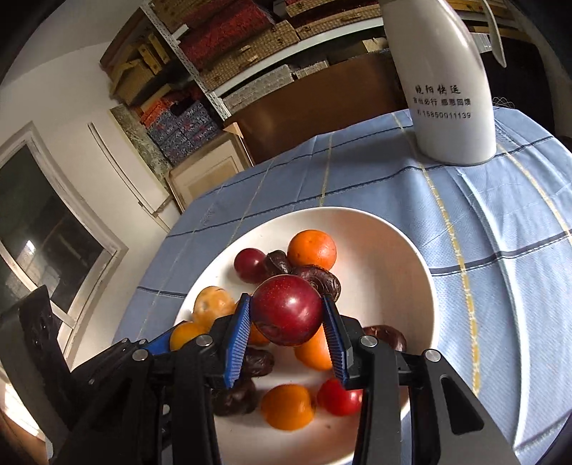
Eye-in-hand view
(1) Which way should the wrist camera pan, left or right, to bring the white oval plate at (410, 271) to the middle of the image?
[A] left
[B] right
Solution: B
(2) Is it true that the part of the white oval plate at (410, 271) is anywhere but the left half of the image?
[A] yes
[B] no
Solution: A
